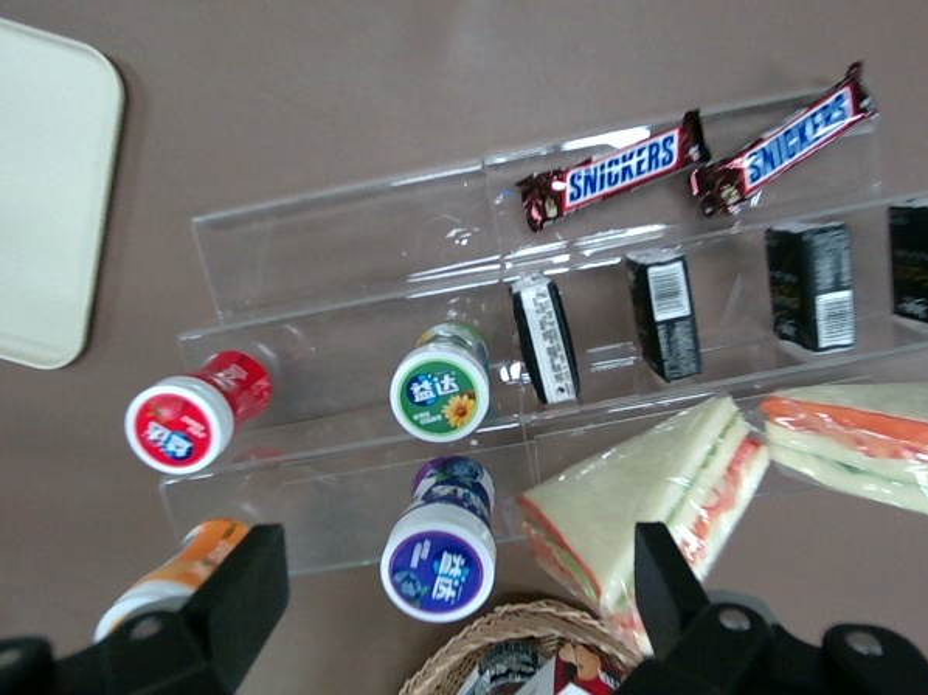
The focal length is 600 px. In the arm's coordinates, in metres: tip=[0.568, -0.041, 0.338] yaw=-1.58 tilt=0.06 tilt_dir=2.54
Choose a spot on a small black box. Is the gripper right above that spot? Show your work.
Small black box: pixel (543, 340)
Where the gripper would land: (507, 314)
Offset right in the picture ≈ 0.026 m
Offset up in the picture ≈ 0.006 m (measured parallel to the ground, though from here the point appears below the landing spot)
Picture right, in the arm's axes = (cos(yaw), sin(yaw)) = (cos(-1.58), sin(-1.58)) = (-0.009, -1.000)
Picture up, in the arm's axes = (-sin(yaw), cos(yaw)) = (1.000, -0.009)
Move = offset right × picture right + offset up × picture up = 0.026 × (-0.009, -1.000) + 0.006 × (1.000, -0.009) = (0.006, -0.026) m
New position = tip + move = (0.568, -0.041) + (0.006, -0.026) = (0.574, -0.067) m
Length of the move = √(0.006² + (-0.026)²) = 0.027 m
Lined up (within 0.02 m)? 0.027 ≥ 0.02, so no
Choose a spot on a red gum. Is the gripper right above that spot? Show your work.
Red gum: pixel (194, 418)
Where the gripper would land: (507, 314)
Offset right in the picture ≈ -0.173 m
Offset up in the picture ≈ -0.030 m
Picture right, in the arm's axes = (cos(yaw), sin(yaw)) = (cos(-1.58), sin(-1.58)) = (-0.009, -1.000)
Picture up, in the arm's axes = (-sin(yaw), cos(yaw)) = (1.000, -0.009)
Move = offset right × picture right + offset up × picture up = -0.173 × (-0.009, -1.000) + (-0.030) × (1.000, -0.009) = (-0.028, 0.173) m
New position = tip + move = (0.568, -0.041) + (-0.028, 0.173) = (0.540, 0.132) m
Length of the move = √((-0.028)² + 0.173²) = 0.175 m
Lined up (within 0.02 m)? 0.175 ≥ 0.02, so no
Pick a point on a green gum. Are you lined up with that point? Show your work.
Green gum: pixel (438, 393)
Where the gripper would land: (507, 314)
Offset right in the picture ≈ -0.034 m
Offset up in the picture ≈ -0.017 m
Picture right, in the arm's axes = (cos(yaw), sin(yaw)) = (cos(-1.58), sin(-1.58)) = (-0.009, -1.000)
Picture up, in the arm's axes = (-sin(yaw), cos(yaw)) = (1.000, -0.009)
Move = offset right × picture right + offset up × picture up = -0.034 × (-0.009, -1.000) + (-0.017) × (1.000, -0.009) = (-0.017, 0.034) m
New position = tip + move = (0.568, -0.041) + (-0.017, 0.034) = (0.551, -0.007) m
Length of the move = √((-0.017)² + 0.034²) = 0.038 m
Lined up (within 0.02 m)? 0.038 ≥ 0.02, so no
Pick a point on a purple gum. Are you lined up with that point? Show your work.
Purple gum: pixel (438, 560)
Where the gripper would land: (507, 314)
Offset right in the picture ≈ -0.027 m
Offset up in the picture ≈ -0.081 m
Picture right, in the arm's axes = (cos(yaw), sin(yaw)) = (cos(-1.58), sin(-1.58)) = (-0.009, -1.000)
Picture up, in the arm's axes = (-sin(yaw), cos(yaw)) = (1.000, -0.009)
Move = offset right × picture right + offset up × picture up = -0.027 × (-0.009, -1.000) + (-0.081) × (1.000, -0.009) = (-0.081, 0.028) m
New position = tip + move = (0.568, -0.041) + (-0.081, 0.028) = (0.487, -0.013) m
Length of the move = √((-0.081)² + 0.028²) = 0.086 m
Lined up (within 0.02 m)? 0.086 ≥ 0.02, so no
